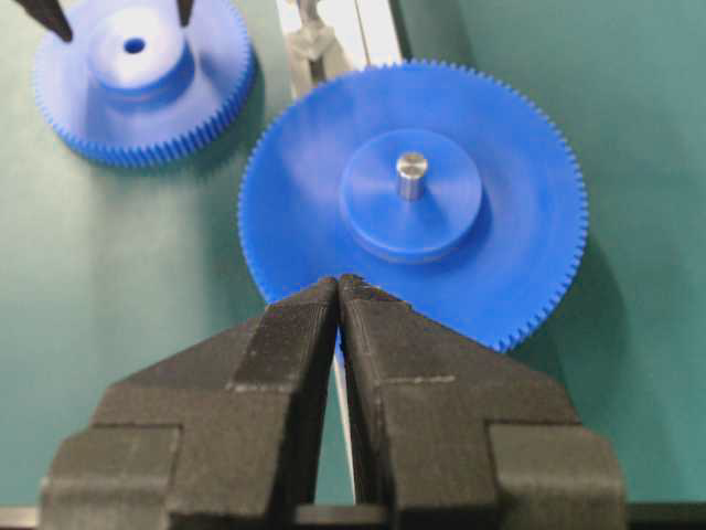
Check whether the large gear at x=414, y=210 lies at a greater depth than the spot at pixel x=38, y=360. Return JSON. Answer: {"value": false}
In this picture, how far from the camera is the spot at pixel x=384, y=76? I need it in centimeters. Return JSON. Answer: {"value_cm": 33.7}
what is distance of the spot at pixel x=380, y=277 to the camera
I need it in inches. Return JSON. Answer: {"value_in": 11.9}
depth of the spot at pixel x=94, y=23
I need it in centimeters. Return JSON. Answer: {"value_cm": 41.4}
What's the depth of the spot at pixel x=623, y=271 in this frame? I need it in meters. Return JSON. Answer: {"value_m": 0.351}
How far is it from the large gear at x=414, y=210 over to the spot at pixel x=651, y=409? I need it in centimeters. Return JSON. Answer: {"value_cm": 14.2}
